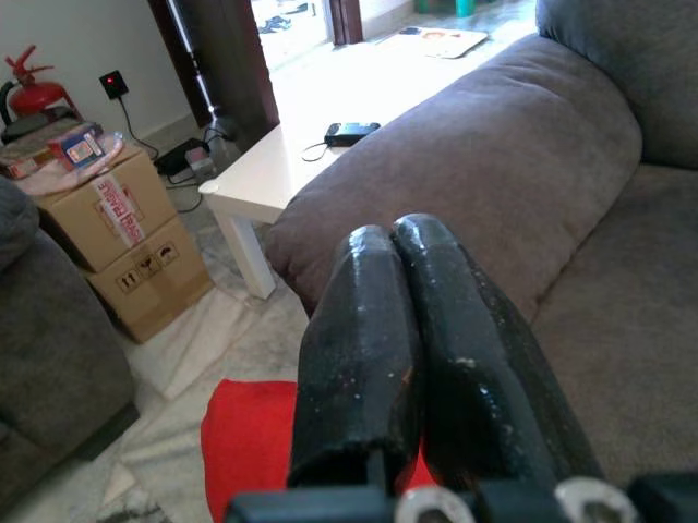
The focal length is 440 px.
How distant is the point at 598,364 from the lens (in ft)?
1.346

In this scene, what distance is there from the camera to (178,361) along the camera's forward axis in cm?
101.9

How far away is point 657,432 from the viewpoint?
1.202 ft

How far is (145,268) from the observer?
1.005m

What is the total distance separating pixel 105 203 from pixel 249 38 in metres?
0.465

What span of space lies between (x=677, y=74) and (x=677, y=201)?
16.9 cm

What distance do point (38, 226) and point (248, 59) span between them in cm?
58.5

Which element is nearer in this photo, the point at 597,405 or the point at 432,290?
the point at 432,290

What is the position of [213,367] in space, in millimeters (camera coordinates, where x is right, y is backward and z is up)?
(-303, -993, -254)

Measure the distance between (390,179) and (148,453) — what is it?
0.772 m

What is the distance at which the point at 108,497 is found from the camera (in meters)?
0.825

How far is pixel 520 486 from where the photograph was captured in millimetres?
57

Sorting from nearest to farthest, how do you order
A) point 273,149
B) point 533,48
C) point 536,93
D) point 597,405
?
point 597,405
point 536,93
point 533,48
point 273,149

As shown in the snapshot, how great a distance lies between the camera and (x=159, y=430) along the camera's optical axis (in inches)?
35.52

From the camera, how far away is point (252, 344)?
102.6 cm

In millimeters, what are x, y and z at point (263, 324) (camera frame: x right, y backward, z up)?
(-204, -1065, -166)

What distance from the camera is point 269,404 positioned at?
0.433m

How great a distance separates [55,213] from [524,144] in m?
0.822

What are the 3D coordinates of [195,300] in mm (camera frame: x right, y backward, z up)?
(-395, -1146, -117)

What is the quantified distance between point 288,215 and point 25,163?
761 mm

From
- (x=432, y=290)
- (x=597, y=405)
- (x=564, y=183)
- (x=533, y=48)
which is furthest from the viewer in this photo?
(x=533, y=48)

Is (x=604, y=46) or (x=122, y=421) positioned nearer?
(x=604, y=46)

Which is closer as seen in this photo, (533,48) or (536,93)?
(536,93)
